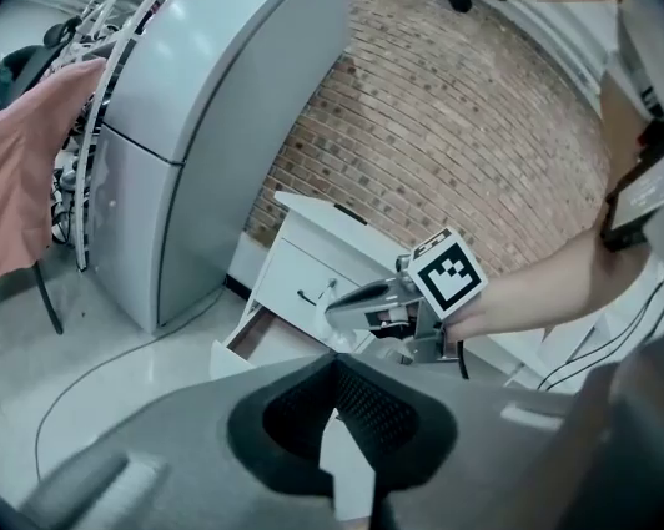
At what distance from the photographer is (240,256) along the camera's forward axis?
1021 millimetres

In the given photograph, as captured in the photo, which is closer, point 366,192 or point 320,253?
point 320,253

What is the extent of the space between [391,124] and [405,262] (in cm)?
86.9

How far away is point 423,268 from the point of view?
172mm

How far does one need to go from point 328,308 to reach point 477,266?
186 mm

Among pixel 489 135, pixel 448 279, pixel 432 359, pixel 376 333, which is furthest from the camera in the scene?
pixel 489 135

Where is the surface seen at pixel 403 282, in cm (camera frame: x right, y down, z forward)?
(8.4, 2.1, 21.3)

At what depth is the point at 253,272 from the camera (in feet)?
3.417

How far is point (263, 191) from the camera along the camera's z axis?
0.938 metres

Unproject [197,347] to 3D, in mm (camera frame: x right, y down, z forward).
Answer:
(-580, 355, 681)

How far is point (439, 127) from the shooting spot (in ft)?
2.360

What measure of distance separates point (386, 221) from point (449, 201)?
341 millimetres

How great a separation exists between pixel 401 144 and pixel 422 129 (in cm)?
13.6

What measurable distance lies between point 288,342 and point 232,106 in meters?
0.752

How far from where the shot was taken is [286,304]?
0.467 meters

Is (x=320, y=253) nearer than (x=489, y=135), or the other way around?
(x=320, y=253)

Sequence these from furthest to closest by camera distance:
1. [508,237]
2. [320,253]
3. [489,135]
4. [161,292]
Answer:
[508,237] → [489,135] → [161,292] → [320,253]

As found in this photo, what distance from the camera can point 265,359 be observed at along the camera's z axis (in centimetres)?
51.4

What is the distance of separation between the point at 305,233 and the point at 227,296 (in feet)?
2.859

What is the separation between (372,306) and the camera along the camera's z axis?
0.215 meters

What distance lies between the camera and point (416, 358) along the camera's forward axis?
218mm

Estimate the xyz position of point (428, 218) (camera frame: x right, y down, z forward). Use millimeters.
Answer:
(479, -231, 861)

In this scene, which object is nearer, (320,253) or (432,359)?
(432,359)
